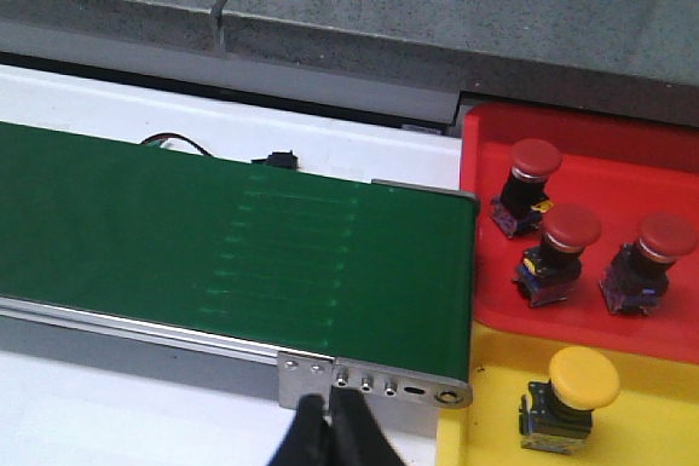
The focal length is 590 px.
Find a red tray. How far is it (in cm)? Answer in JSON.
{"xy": [628, 170], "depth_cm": 55.7}
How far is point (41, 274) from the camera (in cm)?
36.9
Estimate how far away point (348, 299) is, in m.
0.37
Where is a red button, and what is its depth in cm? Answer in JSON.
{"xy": [537, 157], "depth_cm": 44.4}
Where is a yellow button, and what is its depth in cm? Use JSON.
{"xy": [585, 380], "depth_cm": 33.0}
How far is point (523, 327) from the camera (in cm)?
40.6
